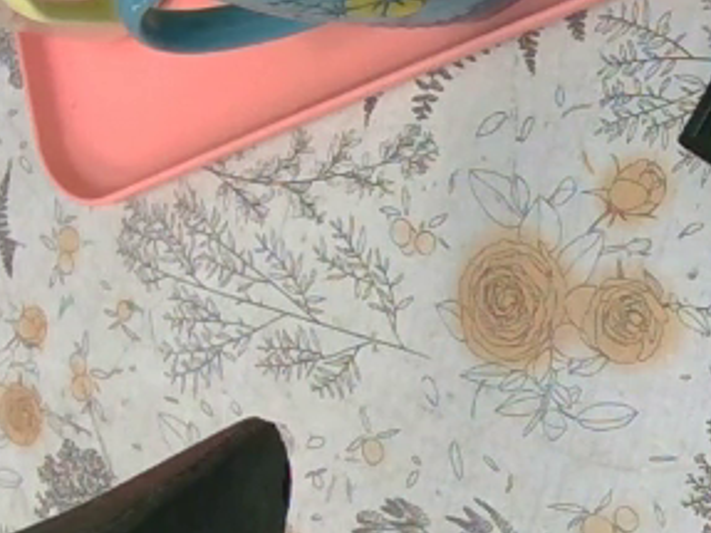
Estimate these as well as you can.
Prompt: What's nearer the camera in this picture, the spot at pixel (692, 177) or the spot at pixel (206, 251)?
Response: The spot at pixel (692, 177).

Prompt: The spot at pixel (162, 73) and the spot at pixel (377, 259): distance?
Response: 4.8 inches.

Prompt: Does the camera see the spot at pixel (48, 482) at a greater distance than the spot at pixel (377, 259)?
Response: Yes.

